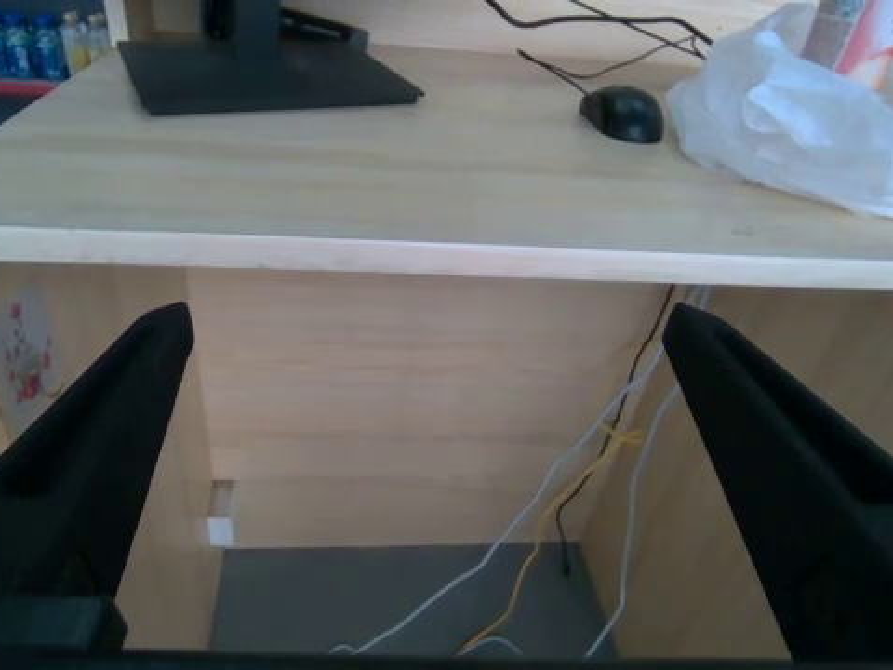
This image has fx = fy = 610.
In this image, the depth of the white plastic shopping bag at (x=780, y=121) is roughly 14 inches.
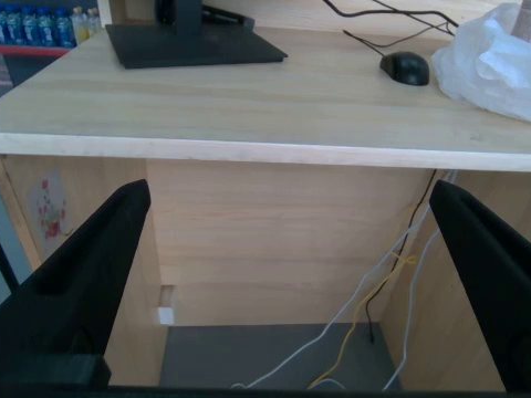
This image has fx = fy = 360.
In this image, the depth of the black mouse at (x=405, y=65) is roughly 19 inches.
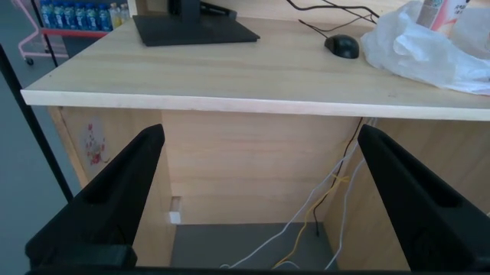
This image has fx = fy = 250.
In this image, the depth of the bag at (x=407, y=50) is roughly 14 inches.
